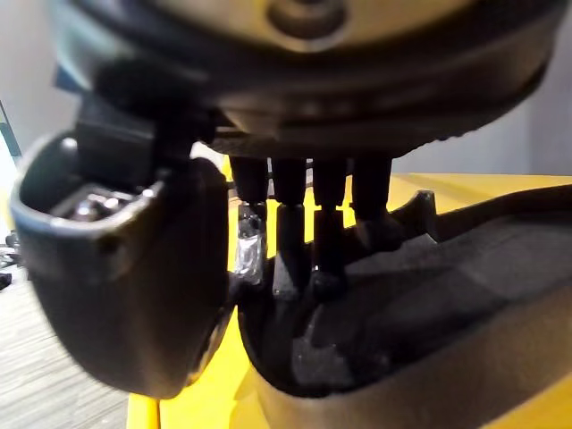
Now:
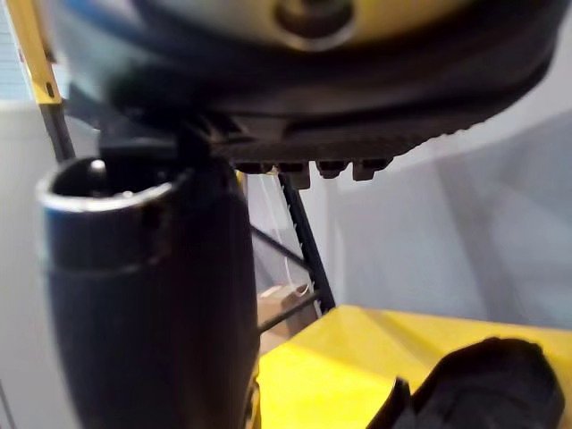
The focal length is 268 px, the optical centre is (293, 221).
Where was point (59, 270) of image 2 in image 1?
on the gripper
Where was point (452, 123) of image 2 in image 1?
on the gripper
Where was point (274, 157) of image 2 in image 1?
on the gripper
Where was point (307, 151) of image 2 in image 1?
on the gripper
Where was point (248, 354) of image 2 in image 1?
on the gripper
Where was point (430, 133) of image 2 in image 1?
on the gripper
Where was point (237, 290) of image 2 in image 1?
on the gripper
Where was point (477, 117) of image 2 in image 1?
on the gripper
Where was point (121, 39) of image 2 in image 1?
on the gripper
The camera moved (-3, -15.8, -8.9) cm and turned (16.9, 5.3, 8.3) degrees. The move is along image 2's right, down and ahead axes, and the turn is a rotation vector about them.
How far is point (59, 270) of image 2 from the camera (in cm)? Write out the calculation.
Same point in image 1: it moves with the camera, so can't triangulate
Depth: about 4.0 cm
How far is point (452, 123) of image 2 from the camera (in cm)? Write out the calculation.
Same point in image 1: it moves with the camera, so can't triangulate
Depth: about 6.3 cm
